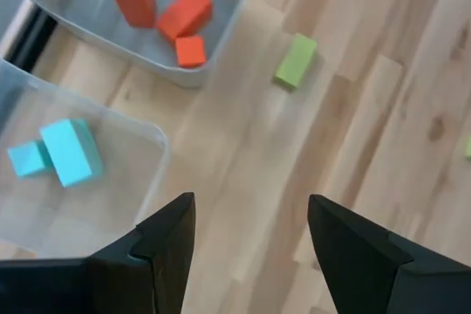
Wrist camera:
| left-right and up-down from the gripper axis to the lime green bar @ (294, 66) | 5.9 cm to the right, 4.5 cm up |
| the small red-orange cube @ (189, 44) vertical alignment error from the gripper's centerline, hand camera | 6.8 cm up |
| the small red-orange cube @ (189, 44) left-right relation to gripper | left |
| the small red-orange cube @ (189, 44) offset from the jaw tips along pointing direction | 22.7 cm |
